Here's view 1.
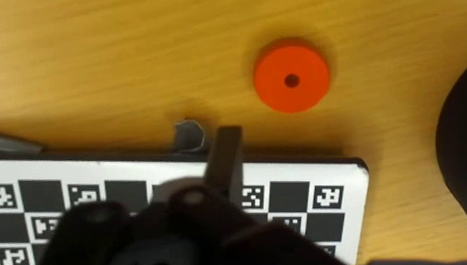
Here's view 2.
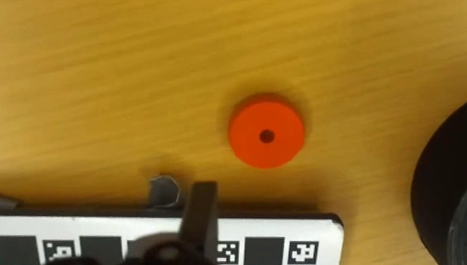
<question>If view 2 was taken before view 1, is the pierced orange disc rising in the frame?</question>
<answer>Yes</answer>
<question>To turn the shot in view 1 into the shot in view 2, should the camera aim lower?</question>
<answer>No</answer>
